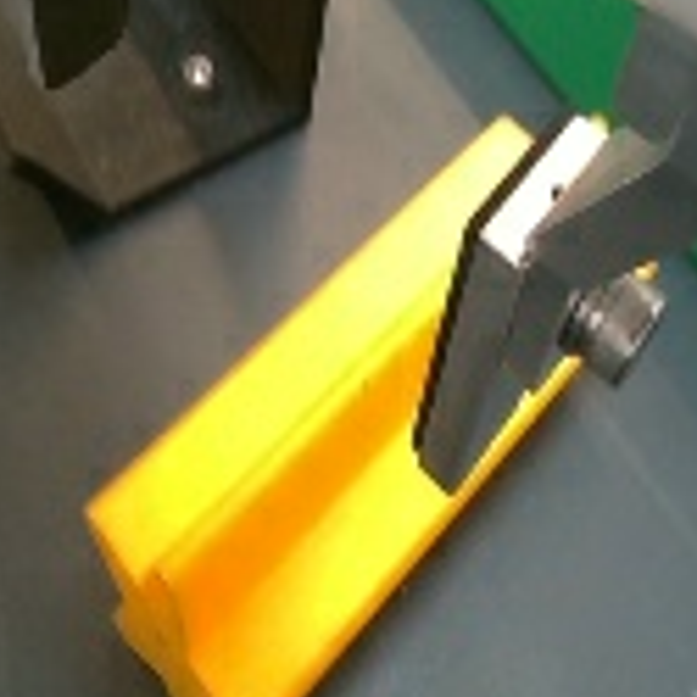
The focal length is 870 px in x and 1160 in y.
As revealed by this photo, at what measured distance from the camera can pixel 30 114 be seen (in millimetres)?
246

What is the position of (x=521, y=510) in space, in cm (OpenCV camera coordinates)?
(4.6, 3.3, 24.5)

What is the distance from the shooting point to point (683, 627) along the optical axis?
0.238m

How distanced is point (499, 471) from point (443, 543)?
2.5 cm

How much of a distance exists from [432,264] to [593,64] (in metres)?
0.113

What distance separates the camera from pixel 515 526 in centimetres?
24.3

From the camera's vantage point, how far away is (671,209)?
10.4cm

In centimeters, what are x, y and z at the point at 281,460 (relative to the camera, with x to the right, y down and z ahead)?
(-1.4, 1.7, 17.8)

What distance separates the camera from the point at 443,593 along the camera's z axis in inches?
9.03

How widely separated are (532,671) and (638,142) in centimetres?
14.0

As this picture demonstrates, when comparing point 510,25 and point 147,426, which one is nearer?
point 147,426

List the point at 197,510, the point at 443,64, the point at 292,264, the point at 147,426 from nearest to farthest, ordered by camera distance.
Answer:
the point at 197,510
the point at 147,426
the point at 292,264
the point at 443,64

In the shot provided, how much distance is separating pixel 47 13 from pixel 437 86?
177 mm

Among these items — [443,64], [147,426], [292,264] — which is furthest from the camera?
[443,64]

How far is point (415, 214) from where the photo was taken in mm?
240

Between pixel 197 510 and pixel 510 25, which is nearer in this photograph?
pixel 197 510

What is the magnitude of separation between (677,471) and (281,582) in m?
0.131

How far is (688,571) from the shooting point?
24.6 cm

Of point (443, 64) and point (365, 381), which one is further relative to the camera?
point (443, 64)

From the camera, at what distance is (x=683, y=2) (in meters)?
0.070

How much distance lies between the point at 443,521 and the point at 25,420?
4.46 inches

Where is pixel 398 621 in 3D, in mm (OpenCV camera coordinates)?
(12, 52, 223)

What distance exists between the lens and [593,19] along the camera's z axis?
304 millimetres
